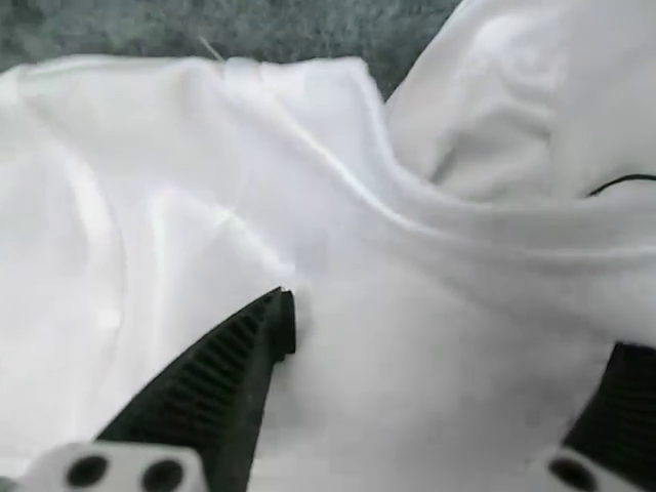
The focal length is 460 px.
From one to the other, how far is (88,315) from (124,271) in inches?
0.77

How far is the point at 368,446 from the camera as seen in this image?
0.152 metres

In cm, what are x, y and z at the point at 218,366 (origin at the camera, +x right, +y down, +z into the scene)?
(-2.5, 3.1, 11.4)

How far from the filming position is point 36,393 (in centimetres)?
15.6

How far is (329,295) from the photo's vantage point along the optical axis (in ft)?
0.497

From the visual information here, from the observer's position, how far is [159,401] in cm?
10.3

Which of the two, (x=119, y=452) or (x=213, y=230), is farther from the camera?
(x=213, y=230)

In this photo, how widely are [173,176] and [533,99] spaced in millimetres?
114

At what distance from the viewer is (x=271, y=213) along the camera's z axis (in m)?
0.150

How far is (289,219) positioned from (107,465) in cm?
8.6

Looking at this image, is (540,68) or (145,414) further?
(540,68)

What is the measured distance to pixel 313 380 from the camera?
15.2cm

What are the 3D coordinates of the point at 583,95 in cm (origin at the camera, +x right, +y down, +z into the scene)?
(7.8, -4.3, 14.0)

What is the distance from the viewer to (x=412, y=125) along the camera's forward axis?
0.465 feet

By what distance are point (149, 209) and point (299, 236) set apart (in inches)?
1.95

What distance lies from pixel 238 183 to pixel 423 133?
60 mm

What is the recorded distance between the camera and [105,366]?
0.156 m

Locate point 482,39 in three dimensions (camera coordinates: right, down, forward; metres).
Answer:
(0.048, -0.060, 0.139)

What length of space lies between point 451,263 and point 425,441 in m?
0.057

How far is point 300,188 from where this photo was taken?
0.147 meters

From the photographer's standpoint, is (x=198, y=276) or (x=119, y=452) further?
(x=198, y=276)
